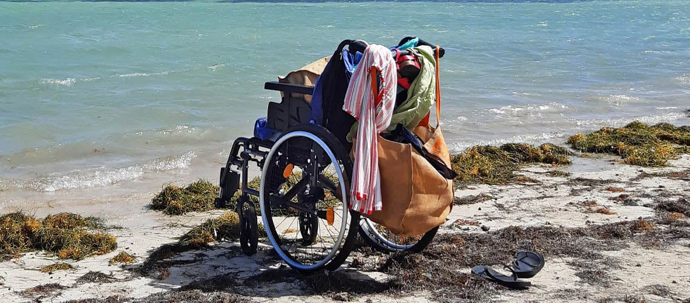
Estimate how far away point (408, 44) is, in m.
4.258
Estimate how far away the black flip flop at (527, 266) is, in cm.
430.9
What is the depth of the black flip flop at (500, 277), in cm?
411.7
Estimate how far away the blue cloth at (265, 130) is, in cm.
472.3
